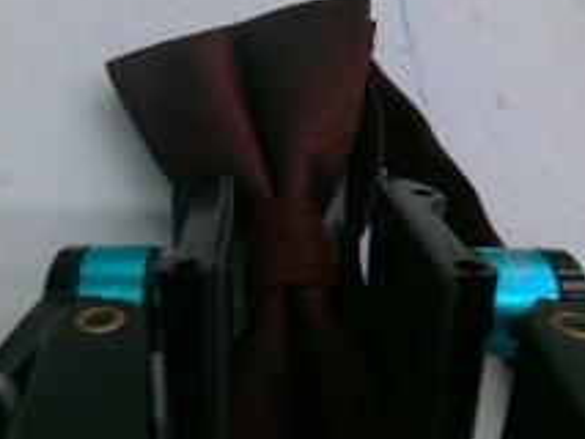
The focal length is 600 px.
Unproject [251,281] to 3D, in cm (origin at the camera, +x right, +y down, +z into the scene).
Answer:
(-0.7, 1.0, 9.5)

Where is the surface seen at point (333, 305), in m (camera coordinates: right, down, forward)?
(0.006, 0.013, 0.095)

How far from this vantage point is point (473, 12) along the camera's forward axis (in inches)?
6.54

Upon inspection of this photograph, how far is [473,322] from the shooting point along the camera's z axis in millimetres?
73

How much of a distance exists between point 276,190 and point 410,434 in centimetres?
4.5

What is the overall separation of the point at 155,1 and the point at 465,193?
3.61 inches

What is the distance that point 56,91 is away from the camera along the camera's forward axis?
5.21 inches

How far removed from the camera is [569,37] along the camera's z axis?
0.546ft

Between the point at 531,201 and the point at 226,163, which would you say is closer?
the point at 226,163

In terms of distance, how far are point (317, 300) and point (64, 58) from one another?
8.9 cm

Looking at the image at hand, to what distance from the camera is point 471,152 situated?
141 mm

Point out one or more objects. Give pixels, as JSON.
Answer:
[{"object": "dark red bow tie", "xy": [287, 102]}]

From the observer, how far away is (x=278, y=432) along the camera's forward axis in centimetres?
8.2

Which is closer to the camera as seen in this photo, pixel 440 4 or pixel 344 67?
pixel 344 67

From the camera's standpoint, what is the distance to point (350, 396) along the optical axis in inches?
3.29

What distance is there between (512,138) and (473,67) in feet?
0.075

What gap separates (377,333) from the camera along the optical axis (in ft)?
0.305

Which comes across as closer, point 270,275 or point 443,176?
point 270,275
